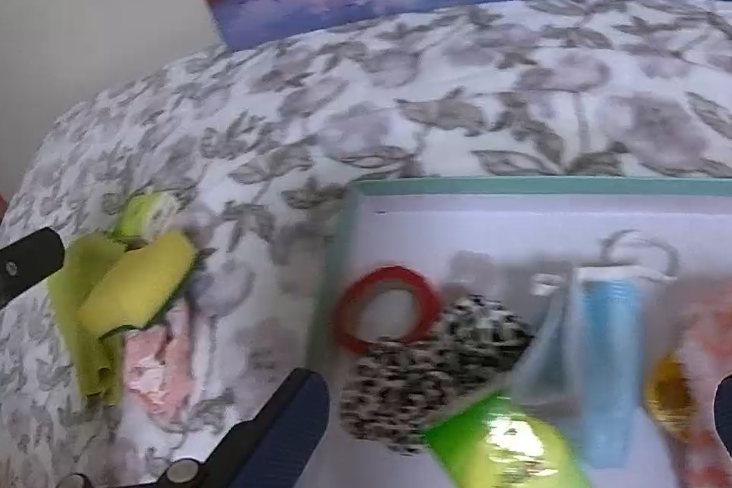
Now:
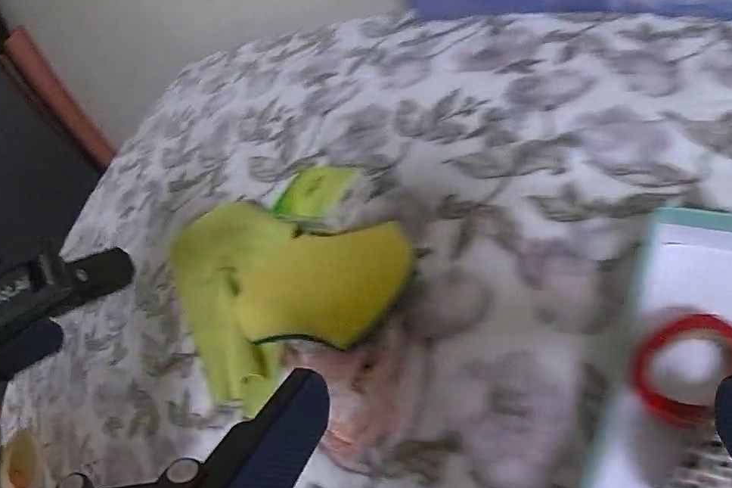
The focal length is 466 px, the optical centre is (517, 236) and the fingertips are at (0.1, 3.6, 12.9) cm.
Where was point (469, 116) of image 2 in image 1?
[251, 133]
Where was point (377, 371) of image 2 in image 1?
[174, 346]
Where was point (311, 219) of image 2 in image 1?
[135, 237]
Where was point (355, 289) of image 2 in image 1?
[153, 285]
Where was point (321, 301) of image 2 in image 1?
[132, 298]
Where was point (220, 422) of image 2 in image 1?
[90, 415]
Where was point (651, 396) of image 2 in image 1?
[352, 341]
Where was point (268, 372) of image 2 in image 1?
[115, 364]
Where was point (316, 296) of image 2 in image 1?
[129, 295]
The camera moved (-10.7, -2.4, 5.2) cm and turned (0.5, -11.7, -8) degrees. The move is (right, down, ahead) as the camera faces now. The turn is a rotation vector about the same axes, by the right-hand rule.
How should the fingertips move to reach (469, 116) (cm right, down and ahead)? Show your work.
In image 1: (251, 133)
Lens distortion: too large to triangulate
Depth ≈ 34.0 cm
Right of the camera ≈ -3.6 cm
Down from the camera ≈ -8.9 cm
From the fingertips = (right, down, depth) − fingertips = (-3.6, -8.9, 34.0) − (0.1, 3.6, 12.9) = (-3.7, -12.5, 21.1) cm
Would the fingertips close on that exact spot? no
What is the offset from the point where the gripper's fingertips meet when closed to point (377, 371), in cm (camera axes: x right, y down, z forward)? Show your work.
In image 1: (174, 346)
Lens distortion: too large to triangulate
Depth ≈ 22.0 cm
Right of the camera ≈ -7.0 cm
Down from the camera ≈ 6.8 cm
From the fingertips = (right, down, depth) − fingertips = (-7.0, 6.8, 22.0) − (0.1, 3.6, 12.9) = (-7.1, 3.2, 9.1) cm
Would the fingertips close on that exact spot? no
